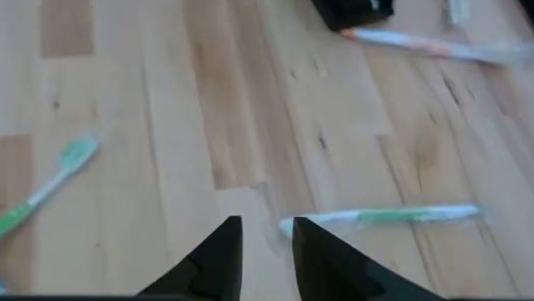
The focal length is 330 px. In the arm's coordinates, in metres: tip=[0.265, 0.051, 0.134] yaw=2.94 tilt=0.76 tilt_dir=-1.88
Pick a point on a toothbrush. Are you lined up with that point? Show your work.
Toothbrush: at (78, 152)
Where the gripper would land if it went straight down: (230, 273)
Offset right in the image ~ -0.124 m
Offset up in the image ~ 0.090 m
Image right, in the arm's axes = (cos(yaw), sin(yaw)) = (cos(2.94), sin(2.94)) = (-0.980, 0.200)
Image up, in the arm's axes = (-sin(yaw), cos(yaw)) = (-0.200, -0.980)
Move = offset right * image right + offset up * image up = -0.124 * (-0.980, 0.200) + 0.090 * (-0.200, -0.980) = (0.104, -0.113) m
New position = tip + move = (0.265, 0.051) + (0.104, -0.113) = (0.369, -0.062) m
Length of the move = sqrt(0.104**2 + (-0.113)**2) = 0.154 m
Lined up (within 0.02 m)? 0.154 >= 0.02, so no
